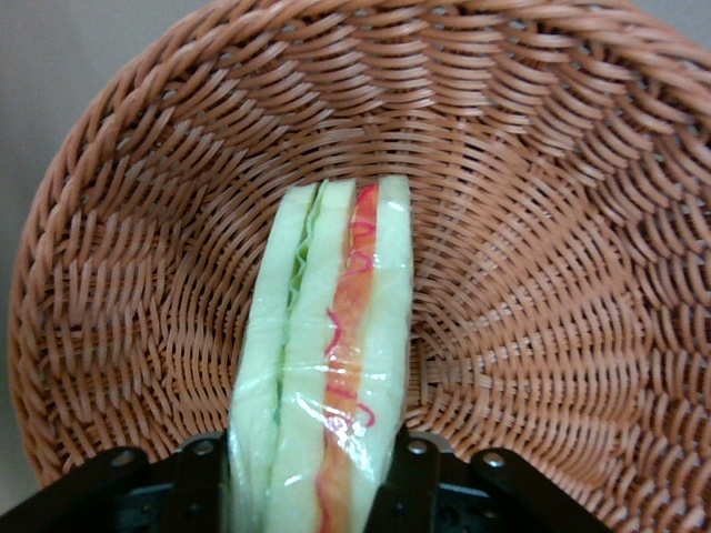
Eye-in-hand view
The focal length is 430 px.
[INFO] the spot at pixel [480, 124] depth from viewpoint: 171 millimetres
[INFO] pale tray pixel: No pale tray in view
[INFO] spatial distance the pale triangular bread sandwich @ [321, 366] to the spot at pixel [242, 120]: 106 millimetres
